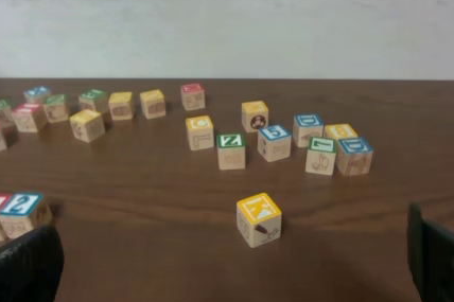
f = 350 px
I need to center on the yellow block located at (x=260, y=210). Shift left or right?
right
If we only count the gripper's forward direction, how far is the green-edged block located at (x=229, y=141) from the fingertips? (Unit: millimeters) A rough figure will do.
roughly 279 millimetres
Forward distance along the approach axis, fingertips to the yellow block located at (x=260, y=210)? (Unit: millimeters) A rough figure will do.
roughly 170 millimetres
